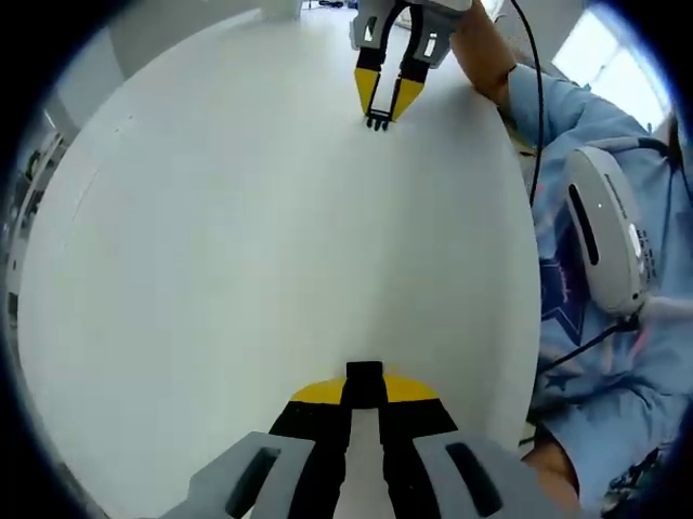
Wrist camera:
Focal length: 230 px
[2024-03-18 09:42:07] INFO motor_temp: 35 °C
(1) Relative to the camera, is the point seen at column 364, row 375 nearer than the spot at pixel column 318, row 95?
Solution: Yes.
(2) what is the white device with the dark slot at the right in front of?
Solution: the person's light blue top
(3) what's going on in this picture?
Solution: a fisheye view shows two grey and black grippers with yellow tips over an empty white tabletop, with a person in a light blue top at the right.
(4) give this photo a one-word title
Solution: grippers
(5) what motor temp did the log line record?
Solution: the log recorded a motor temp of 35 °C.
(6) Where along the depth axis is the white table seen at column 249, row 238, counting from the camera?
Solution: 13.9cm.
